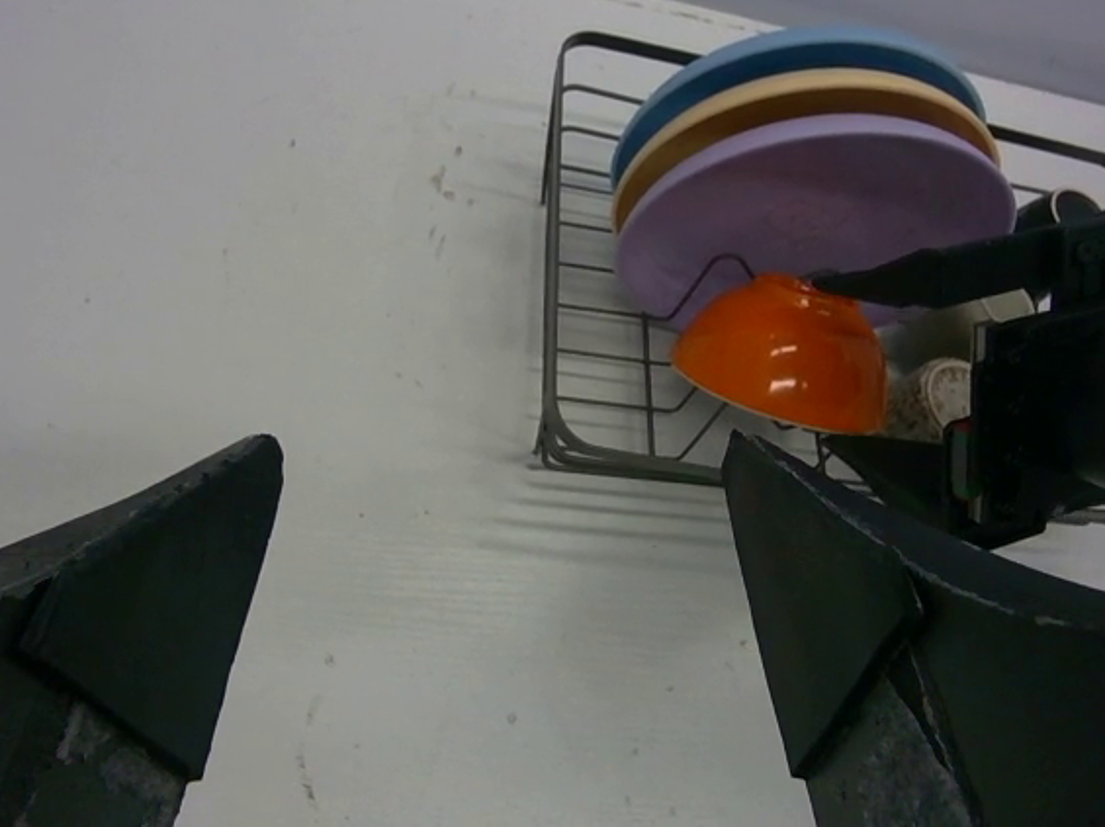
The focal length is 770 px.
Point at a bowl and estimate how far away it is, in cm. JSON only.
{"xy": [783, 348], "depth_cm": 37.8}
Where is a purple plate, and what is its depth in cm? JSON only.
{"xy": [804, 196], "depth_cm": 37.6}
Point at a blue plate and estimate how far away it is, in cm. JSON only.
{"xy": [834, 45], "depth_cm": 34.2}
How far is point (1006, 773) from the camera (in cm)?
6.8
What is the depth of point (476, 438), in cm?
42.8
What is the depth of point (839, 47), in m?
0.342
